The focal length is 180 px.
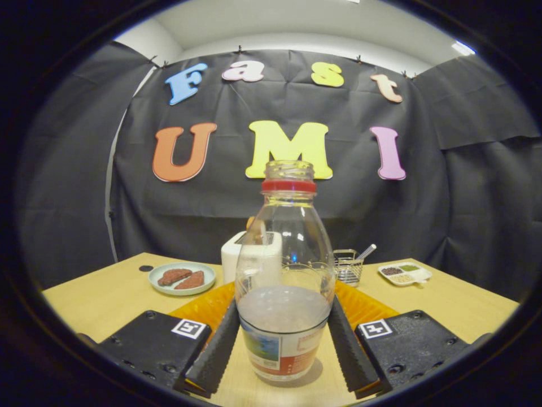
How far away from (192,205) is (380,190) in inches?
30.05

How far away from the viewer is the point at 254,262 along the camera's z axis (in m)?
0.087

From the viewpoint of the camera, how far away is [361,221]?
665 mm

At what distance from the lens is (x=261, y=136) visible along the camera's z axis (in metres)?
0.707

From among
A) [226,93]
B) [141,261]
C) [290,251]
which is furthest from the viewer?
[226,93]

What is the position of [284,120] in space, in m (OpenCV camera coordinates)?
(0.053, -0.409, 0.716)

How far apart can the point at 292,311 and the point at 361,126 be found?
87.4cm

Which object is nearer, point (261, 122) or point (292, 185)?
point (292, 185)

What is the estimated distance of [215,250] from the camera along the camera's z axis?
66.8 cm

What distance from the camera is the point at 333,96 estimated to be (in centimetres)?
72.2

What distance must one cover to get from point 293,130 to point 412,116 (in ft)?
2.368

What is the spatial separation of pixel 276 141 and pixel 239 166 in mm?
187

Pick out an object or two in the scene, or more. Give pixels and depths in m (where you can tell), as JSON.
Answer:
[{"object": "white toaster", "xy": [230, 257], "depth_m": 0.313}, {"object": "pale green plate", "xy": [182, 278], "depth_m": 0.432}, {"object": "small wire basket", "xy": [348, 267]}, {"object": "orange ribbed coaster", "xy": [363, 308], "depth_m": 0.080}, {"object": "clear bottle", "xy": [284, 282]}, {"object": "clear cup", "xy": [307, 277]}]

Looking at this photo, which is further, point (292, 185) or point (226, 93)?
point (226, 93)

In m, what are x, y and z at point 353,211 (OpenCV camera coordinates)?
(0.316, 0.032, 0.666)

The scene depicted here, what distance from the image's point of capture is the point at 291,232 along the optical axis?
0.087 meters

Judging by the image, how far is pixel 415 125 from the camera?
0.684m

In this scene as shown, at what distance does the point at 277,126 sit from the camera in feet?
2.328
